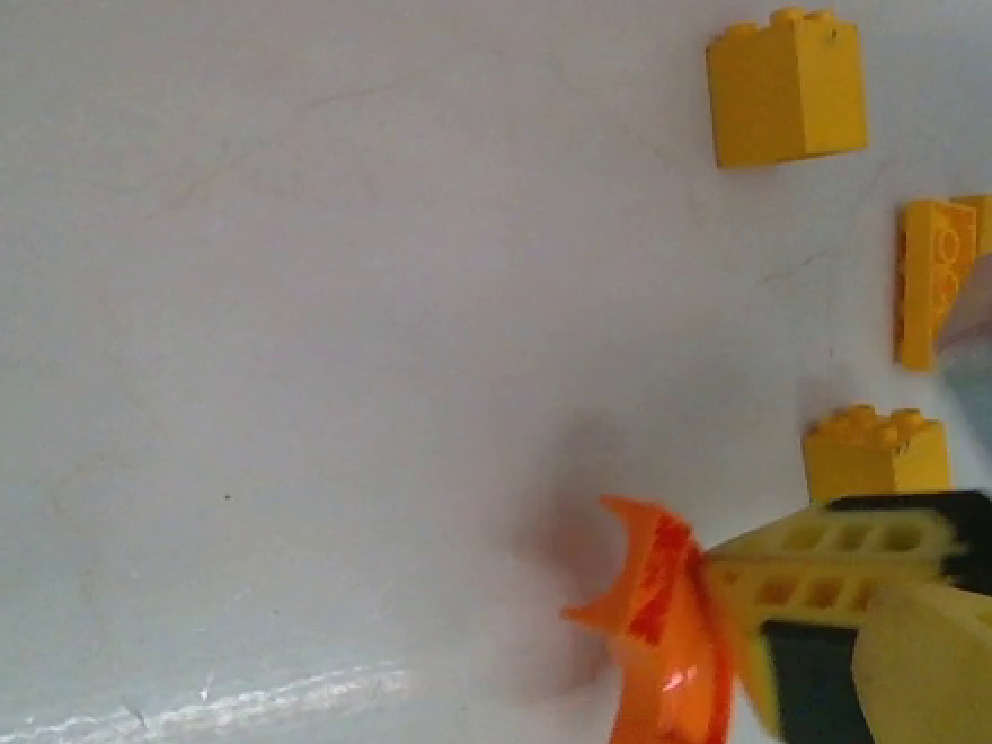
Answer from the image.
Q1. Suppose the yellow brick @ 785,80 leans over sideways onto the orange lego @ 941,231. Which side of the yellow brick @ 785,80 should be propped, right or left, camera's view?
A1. Right.

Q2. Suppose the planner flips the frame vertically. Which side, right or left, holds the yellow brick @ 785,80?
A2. Right.

